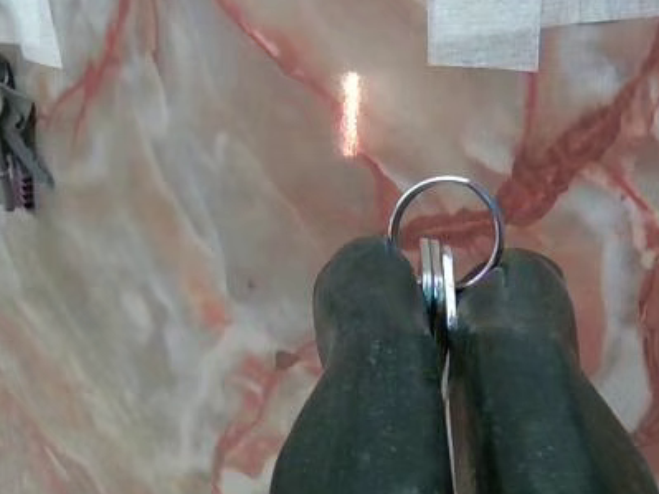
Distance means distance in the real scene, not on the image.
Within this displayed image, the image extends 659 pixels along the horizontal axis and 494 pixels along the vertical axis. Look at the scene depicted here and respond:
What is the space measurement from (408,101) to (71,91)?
17.8cm

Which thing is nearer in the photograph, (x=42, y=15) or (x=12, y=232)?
(x=42, y=15)

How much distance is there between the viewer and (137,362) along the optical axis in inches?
13.36

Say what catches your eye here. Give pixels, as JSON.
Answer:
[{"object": "key ring", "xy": [445, 233]}]

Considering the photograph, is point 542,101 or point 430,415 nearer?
point 430,415

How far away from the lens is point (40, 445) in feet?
1.490

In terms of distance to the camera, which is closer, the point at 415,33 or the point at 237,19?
the point at 415,33

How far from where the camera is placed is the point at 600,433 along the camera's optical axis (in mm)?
61

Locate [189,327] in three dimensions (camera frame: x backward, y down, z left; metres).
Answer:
(-0.301, 0.036, 0.062)

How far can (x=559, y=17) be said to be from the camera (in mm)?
161

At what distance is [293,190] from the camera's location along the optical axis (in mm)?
236

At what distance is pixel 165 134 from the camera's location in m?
0.273

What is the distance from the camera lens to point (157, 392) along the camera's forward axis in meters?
0.335

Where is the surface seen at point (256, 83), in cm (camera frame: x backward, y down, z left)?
(-23.3, -5.6, 2.5)

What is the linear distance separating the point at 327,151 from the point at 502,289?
140mm

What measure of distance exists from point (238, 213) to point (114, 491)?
9.12 inches

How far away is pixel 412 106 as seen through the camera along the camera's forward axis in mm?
196

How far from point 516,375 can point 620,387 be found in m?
0.131
